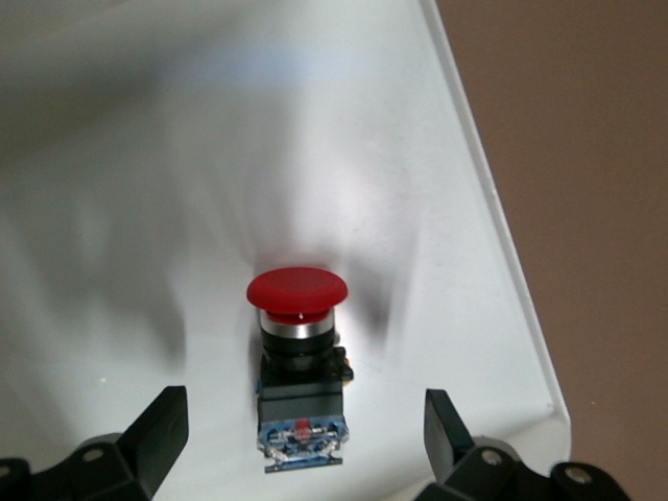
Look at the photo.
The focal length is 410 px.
What distance separates the red button at (x=295, y=294) from the camera?
A) 167 mm
B) 88 mm
Answer: A)
